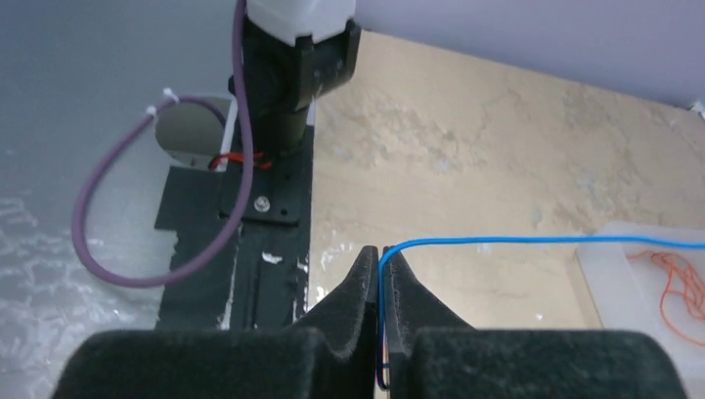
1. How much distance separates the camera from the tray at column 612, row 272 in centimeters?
Approximately 40.4 centimetres.
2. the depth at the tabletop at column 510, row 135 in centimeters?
Approximately 55.0 centimetres.
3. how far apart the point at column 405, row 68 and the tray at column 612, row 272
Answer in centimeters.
Approximately 35.7 centimetres.
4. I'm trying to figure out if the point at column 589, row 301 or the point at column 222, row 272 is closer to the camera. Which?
The point at column 222, row 272.
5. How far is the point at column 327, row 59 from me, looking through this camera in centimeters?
Approximately 32.7 centimetres.
